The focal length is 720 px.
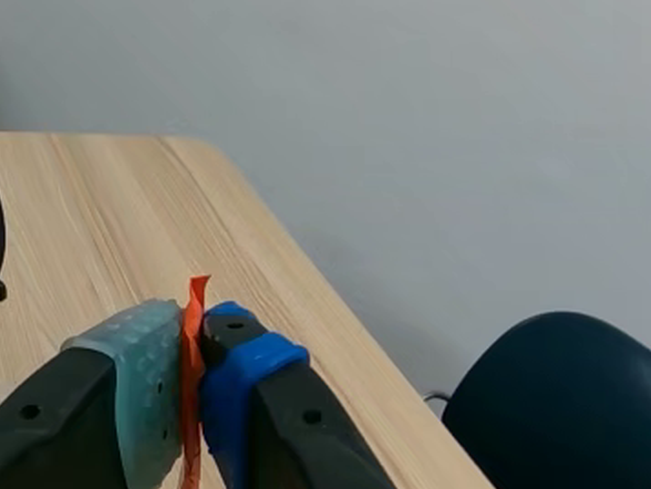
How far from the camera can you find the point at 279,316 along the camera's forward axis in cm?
72.1

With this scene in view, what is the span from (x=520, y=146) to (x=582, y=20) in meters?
0.183

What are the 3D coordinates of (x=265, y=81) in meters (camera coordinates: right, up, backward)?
(-0.099, 0.259, -1.169)

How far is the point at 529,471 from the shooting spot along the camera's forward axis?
2.474 ft

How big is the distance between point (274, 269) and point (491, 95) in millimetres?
469

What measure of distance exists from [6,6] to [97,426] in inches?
53.39

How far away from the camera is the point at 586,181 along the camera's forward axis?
1.071 metres

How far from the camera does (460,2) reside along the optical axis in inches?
40.88

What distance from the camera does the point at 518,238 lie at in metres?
1.137

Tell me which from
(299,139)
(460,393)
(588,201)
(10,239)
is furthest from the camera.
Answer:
(299,139)

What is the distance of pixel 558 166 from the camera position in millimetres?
1076

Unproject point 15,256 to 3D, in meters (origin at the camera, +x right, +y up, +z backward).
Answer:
(-0.302, -0.011, -0.674)

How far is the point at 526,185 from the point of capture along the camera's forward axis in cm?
110.2

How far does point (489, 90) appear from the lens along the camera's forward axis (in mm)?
1070

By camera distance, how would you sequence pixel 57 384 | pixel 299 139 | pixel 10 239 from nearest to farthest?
1. pixel 57 384
2. pixel 10 239
3. pixel 299 139

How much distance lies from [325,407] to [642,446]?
0.693m

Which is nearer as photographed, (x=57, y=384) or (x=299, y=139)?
(x=57, y=384)

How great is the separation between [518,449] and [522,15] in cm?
58.8

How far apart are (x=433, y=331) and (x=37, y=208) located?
724mm

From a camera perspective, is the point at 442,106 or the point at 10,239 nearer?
the point at 10,239

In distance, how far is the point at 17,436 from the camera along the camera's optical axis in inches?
3.03

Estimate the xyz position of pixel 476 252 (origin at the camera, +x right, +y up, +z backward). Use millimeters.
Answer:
(238, -16, -1168)

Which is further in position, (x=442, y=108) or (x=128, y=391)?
(x=442, y=108)
